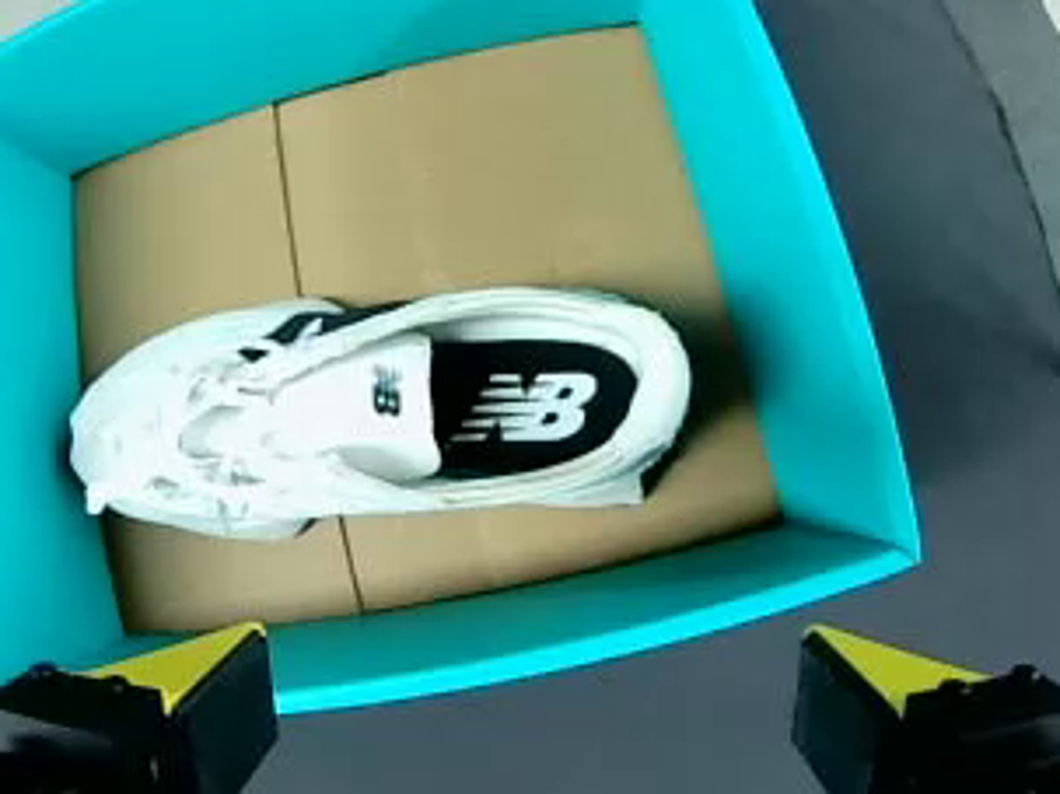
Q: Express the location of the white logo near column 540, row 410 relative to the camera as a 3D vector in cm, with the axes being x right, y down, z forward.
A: (0.1, 1.6, 30.6)
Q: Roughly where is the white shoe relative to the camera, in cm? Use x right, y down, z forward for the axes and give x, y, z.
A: (-11.1, 1.9, 27.1)
